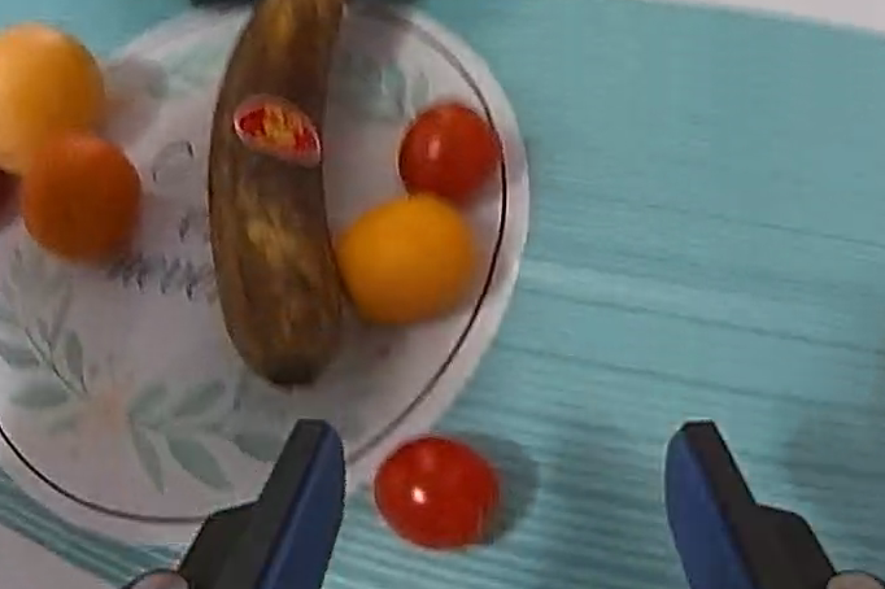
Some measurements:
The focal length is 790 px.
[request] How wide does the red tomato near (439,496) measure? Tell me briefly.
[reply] 2.7 centimetres wide.
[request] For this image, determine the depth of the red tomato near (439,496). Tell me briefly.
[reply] Somewhere near 16.5 centimetres.
